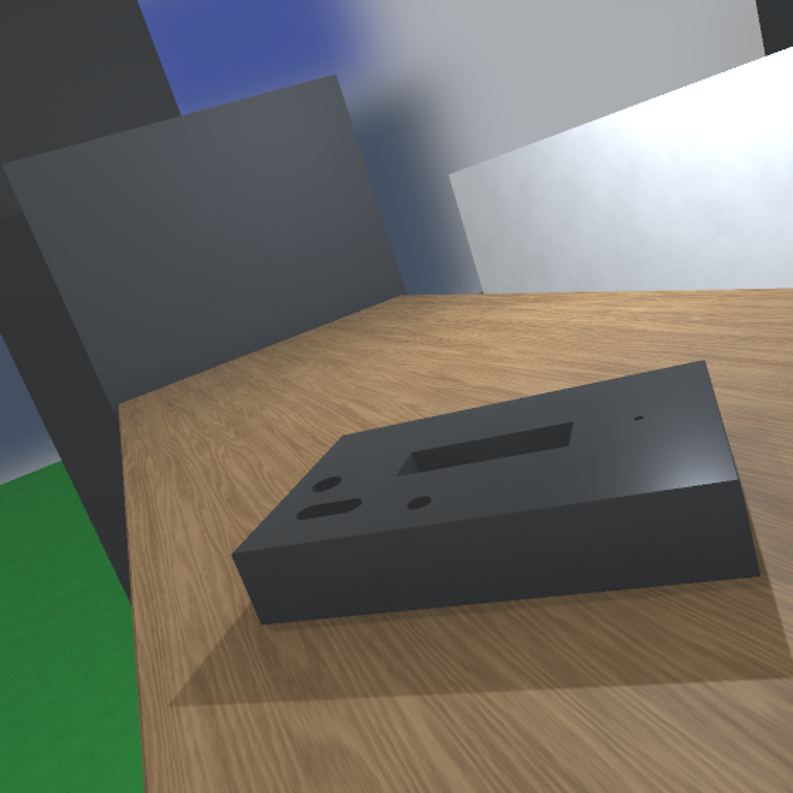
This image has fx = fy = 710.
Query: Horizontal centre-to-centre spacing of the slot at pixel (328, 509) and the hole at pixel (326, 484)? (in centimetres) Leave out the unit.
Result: 3.3
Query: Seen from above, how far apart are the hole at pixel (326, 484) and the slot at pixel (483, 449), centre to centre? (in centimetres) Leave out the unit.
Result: 8.2
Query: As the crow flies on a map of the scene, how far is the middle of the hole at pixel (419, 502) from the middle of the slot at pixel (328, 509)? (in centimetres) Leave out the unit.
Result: 4.9
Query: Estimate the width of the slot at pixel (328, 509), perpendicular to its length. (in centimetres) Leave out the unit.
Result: 1.4
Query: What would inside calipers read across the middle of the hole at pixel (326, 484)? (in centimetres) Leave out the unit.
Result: 1.7
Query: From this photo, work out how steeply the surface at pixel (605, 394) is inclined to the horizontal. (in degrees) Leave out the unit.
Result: 0
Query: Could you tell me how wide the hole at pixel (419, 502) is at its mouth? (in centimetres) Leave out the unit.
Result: 1.1
